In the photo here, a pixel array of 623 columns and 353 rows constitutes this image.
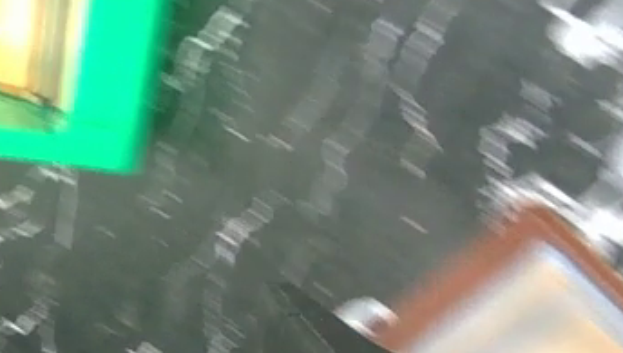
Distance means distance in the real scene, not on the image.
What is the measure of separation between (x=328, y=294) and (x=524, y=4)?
10.9cm

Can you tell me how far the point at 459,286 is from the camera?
25.3cm

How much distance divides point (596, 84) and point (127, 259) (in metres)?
0.179

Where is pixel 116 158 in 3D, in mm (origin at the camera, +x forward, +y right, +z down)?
(271, -69, -6)

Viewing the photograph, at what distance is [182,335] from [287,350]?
193 mm

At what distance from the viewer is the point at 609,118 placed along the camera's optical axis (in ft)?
0.781

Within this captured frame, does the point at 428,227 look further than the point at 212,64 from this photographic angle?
No

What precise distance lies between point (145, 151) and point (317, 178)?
7.5 centimetres

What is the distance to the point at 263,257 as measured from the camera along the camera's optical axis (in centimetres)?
28.7

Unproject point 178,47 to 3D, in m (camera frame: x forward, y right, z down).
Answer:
(0.301, -0.052, -0.050)

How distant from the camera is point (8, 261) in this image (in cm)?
34.7

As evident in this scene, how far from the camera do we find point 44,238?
1.103 ft

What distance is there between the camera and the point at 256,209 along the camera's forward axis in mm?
287

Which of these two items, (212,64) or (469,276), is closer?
(469,276)

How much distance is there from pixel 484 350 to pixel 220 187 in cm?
10.9

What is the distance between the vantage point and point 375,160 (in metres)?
0.267

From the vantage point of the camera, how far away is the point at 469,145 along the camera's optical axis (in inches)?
10.01

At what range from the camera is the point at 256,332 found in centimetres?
28.8

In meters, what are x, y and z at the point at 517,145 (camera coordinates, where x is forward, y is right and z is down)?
(0.249, 0.058, -0.009)

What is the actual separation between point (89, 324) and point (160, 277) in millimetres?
45
